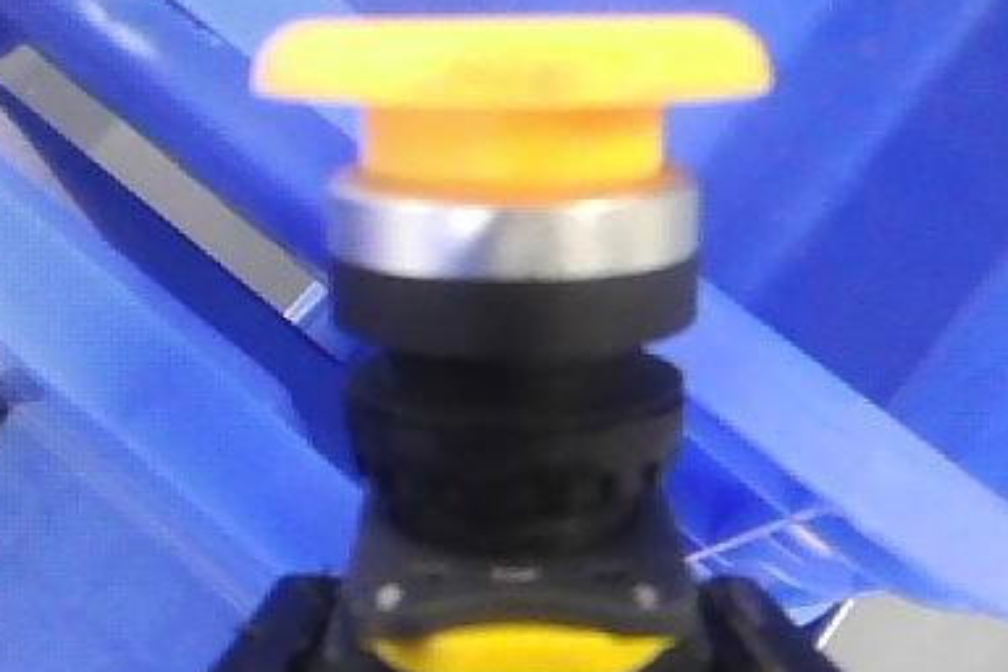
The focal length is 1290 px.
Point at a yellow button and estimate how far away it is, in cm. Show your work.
Location: (510, 108)
Edges: (511, 17), (511, 200)
Apparent size = 200 − 17 = 183 px
Actual size ≈ 1.3 cm
Distance from the camera = focal length × actual size / apparent size = 1290 × 1.3 / 183 = 9.2 cm
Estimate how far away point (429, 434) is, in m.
0.102
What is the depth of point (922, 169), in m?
0.367
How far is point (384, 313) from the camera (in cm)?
10.1
